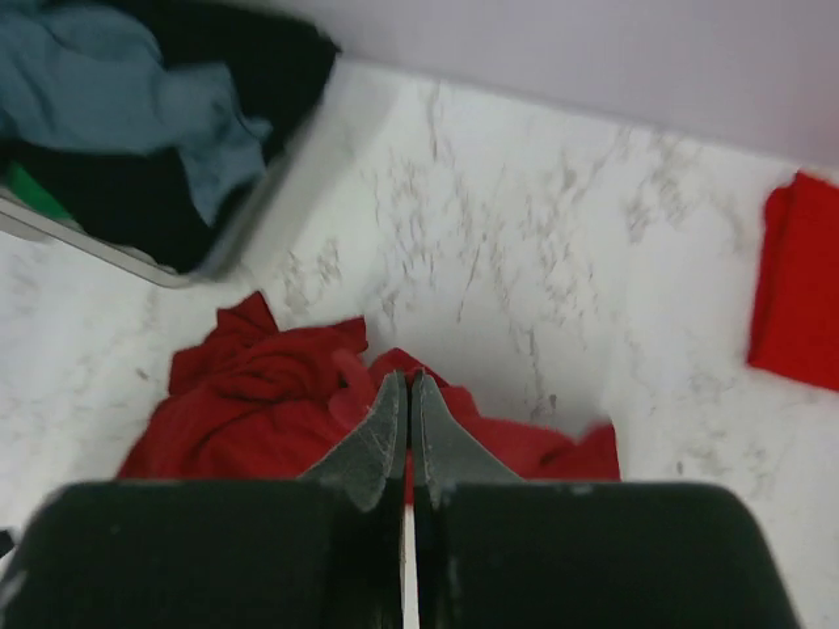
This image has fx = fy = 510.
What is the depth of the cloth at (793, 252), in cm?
50.7
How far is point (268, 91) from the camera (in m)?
0.516
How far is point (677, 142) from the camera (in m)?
0.549
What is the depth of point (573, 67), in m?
0.512
